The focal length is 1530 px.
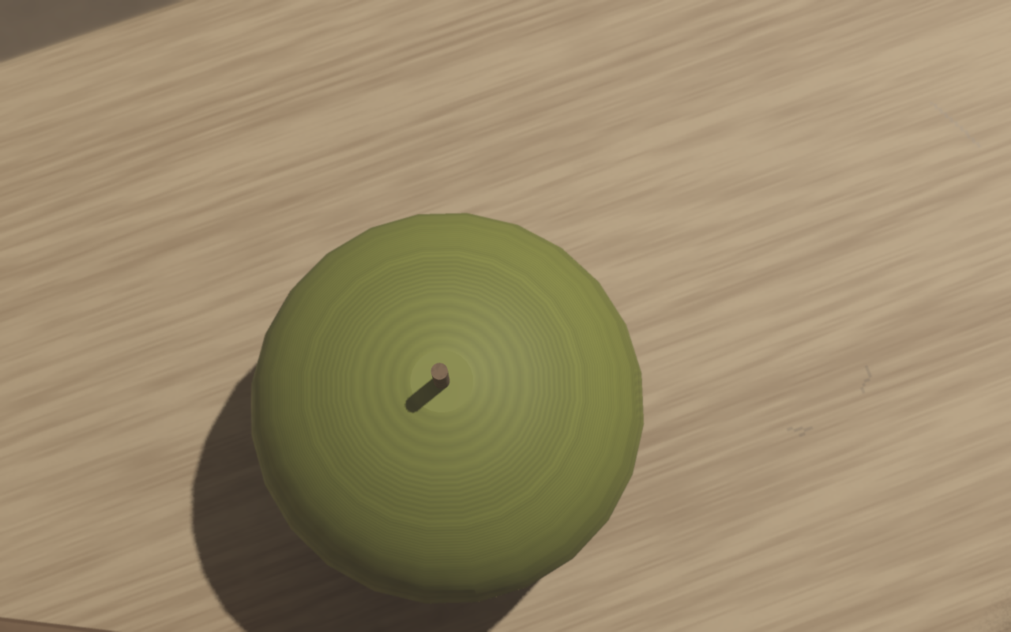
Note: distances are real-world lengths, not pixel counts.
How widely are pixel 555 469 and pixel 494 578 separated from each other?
0.022 m

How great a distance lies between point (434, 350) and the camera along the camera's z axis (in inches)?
9.30

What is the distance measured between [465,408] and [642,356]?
0.073 metres

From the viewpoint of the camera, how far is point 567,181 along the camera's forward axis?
30.6 centimetres

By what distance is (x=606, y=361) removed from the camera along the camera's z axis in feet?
0.810

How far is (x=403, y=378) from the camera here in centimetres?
23.6

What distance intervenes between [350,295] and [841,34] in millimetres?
128

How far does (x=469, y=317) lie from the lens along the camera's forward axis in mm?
239

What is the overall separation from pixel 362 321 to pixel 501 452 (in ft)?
0.099

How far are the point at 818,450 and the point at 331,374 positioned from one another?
10.6cm

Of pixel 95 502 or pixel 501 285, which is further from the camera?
pixel 95 502

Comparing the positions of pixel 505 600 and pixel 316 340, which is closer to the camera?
pixel 316 340

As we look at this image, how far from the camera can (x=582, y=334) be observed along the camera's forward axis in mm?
245

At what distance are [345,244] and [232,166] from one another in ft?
0.192

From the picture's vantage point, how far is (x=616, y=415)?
0.247 m

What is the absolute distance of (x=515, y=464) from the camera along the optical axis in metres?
0.236

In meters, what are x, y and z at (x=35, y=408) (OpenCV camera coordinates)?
(-0.091, 0.018, 0.297)

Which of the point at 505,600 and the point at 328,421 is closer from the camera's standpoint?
the point at 328,421

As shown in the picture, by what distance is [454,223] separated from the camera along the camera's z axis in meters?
0.254

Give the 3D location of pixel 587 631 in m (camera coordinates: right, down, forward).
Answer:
(0.015, 0.060, 0.290)

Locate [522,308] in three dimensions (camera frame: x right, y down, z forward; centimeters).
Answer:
(0.3, -0.1, 24.1)
